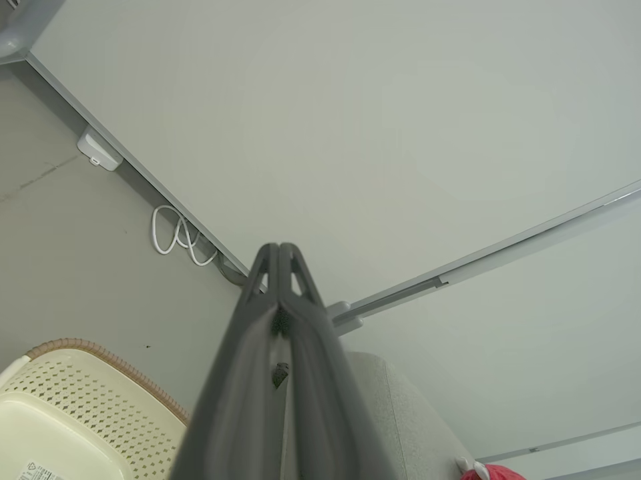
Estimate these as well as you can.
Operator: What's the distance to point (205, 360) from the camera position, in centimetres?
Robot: Around 69.5 centimetres
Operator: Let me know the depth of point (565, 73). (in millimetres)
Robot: Around 603 millimetres
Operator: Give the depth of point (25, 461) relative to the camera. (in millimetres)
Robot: Around 354 millimetres
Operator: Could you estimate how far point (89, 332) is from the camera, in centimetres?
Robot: Around 50.2 centimetres
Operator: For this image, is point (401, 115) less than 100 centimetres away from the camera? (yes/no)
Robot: Yes
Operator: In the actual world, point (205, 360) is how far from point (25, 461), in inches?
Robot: Around 14.1 inches
